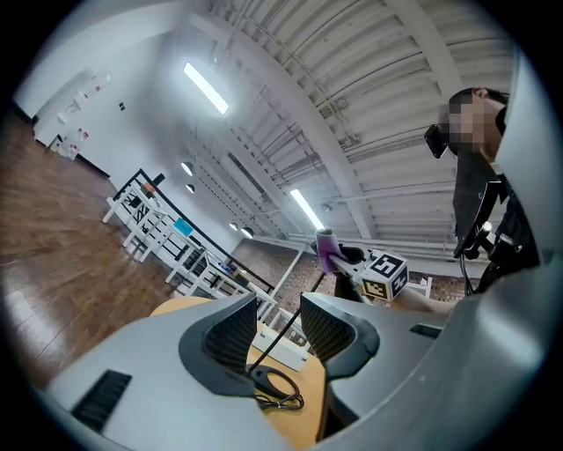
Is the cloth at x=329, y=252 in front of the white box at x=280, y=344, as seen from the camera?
Yes.
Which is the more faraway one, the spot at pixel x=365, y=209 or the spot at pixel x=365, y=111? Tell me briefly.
The spot at pixel x=365, y=209, I'd say.
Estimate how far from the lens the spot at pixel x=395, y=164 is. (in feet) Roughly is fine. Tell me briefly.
Roughly 4 ft from the viewpoint.
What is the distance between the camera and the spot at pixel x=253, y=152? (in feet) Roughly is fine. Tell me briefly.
Roughly 9 ft.
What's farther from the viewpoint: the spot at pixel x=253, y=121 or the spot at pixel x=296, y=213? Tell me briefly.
The more distant is the spot at pixel x=296, y=213.
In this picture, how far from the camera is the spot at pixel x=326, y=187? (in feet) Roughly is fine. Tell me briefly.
That's 8 ft.
